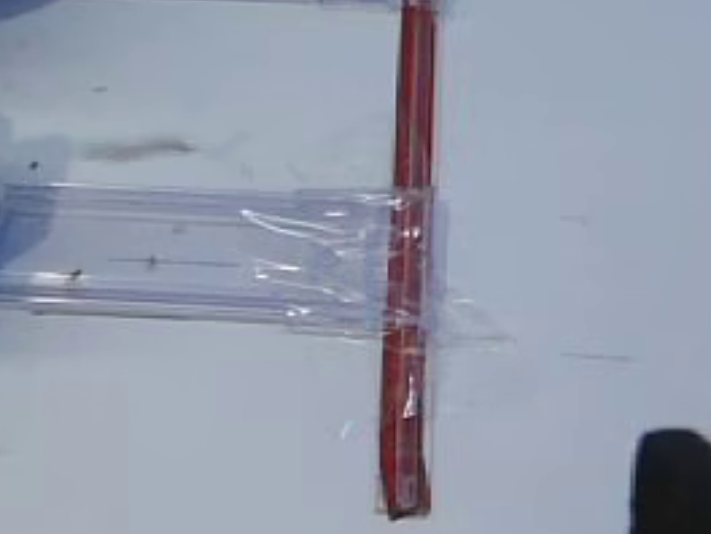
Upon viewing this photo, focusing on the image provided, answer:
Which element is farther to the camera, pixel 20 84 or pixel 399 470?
pixel 20 84

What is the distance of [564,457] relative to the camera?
0.953ft

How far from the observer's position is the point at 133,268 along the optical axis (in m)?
0.32

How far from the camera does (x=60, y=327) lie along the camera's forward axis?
1.020 feet

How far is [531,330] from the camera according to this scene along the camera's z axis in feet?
1.01

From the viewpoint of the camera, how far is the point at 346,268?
317 mm

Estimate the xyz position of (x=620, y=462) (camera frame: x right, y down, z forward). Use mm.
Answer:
(54, 40, 276)

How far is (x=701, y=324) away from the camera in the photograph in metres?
0.31

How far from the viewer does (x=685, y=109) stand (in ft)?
1.11

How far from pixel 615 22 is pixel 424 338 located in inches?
4.35

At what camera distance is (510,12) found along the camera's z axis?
1.178 feet

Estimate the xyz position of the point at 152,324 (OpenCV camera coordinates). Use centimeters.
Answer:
(-4.8, 1.4, 31.1)

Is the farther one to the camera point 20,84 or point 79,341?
point 20,84

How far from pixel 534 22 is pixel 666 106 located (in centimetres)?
4.3

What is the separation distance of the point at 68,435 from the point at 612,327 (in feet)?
0.41

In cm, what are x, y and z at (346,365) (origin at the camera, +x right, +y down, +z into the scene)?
(-0.2, 2.2, 30.4)

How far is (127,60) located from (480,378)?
5.26 inches

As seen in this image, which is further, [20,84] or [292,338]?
[20,84]

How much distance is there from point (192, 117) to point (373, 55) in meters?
0.05

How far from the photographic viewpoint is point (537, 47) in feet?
1.16
